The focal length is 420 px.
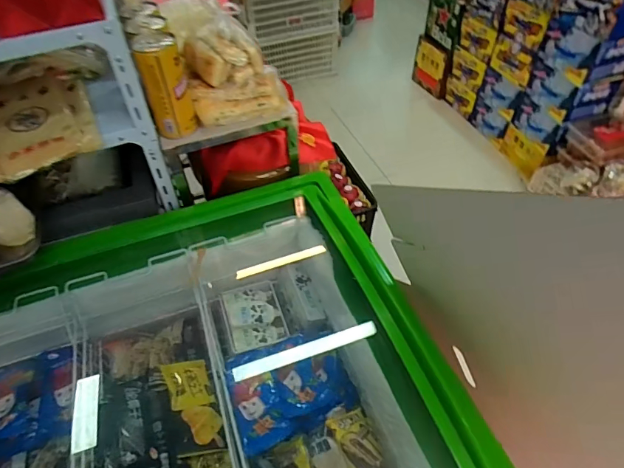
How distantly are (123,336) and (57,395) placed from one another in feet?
0.64

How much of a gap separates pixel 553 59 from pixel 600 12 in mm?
247

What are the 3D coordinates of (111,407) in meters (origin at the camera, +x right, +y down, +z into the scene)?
(-0.426, 0.369, 0.855)

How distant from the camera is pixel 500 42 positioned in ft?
6.83

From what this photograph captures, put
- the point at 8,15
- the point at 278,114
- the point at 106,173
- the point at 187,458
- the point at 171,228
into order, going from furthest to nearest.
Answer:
the point at 106,173 → the point at 171,228 → the point at 278,114 → the point at 187,458 → the point at 8,15

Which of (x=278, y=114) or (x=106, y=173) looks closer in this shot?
(x=278, y=114)

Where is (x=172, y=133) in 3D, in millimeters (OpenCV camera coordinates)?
(-292, -210, 850)

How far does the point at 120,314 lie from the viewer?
3.191 ft

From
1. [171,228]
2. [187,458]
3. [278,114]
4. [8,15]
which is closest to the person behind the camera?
[8,15]

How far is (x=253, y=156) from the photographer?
1053 millimetres

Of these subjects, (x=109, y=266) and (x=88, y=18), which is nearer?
(x=88, y=18)

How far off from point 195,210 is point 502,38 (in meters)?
1.80

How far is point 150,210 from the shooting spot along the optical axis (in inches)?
38.33

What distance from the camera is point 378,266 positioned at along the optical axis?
2.564ft

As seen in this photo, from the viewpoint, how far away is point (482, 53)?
221.4cm

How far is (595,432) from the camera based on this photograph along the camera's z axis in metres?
0.66

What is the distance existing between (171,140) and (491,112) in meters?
1.91

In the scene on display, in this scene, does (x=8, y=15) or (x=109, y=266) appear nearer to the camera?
(x=8, y=15)

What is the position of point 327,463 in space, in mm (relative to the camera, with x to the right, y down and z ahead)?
(27, 432, 789)

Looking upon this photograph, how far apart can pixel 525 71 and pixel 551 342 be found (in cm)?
167.0

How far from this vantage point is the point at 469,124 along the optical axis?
242.8cm

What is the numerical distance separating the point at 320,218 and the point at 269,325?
0.925 feet

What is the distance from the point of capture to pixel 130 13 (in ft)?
2.80
